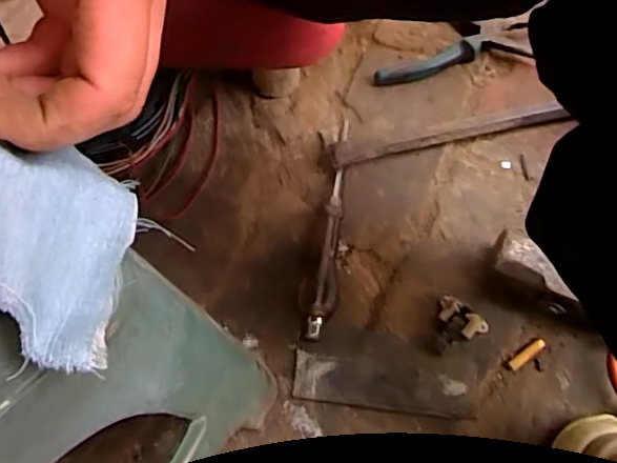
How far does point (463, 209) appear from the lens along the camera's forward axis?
0.525m

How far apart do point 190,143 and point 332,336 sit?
226 mm

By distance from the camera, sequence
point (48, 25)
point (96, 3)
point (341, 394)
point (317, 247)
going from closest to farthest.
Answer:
1. point (96, 3)
2. point (48, 25)
3. point (341, 394)
4. point (317, 247)

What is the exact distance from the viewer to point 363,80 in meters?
0.589

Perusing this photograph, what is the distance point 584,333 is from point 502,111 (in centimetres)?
21.5

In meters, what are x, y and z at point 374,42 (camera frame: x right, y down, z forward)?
(0.067, -0.190, 0.609)

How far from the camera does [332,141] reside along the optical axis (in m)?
0.564

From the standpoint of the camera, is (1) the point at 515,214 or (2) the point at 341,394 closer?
(2) the point at 341,394

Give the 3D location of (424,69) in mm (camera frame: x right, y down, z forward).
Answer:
(110, -154, 576)

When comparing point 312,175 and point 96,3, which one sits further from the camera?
point 312,175

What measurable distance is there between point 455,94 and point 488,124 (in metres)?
0.055

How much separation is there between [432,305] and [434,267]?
34 mm

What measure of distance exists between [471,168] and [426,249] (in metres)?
0.089

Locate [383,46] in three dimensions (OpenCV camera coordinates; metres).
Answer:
(0.075, -0.185, 0.605)

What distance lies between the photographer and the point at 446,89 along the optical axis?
0.581 m

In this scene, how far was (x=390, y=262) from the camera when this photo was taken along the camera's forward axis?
514mm

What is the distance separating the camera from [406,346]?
47.4cm

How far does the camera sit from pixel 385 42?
1.991 ft

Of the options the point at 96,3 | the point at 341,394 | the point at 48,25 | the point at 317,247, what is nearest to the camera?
the point at 96,3

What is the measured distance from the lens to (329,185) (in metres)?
0.551

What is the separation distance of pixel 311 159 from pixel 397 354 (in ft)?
0.645

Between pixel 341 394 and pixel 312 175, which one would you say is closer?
pixel 341 394

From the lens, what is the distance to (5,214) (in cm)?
17.0
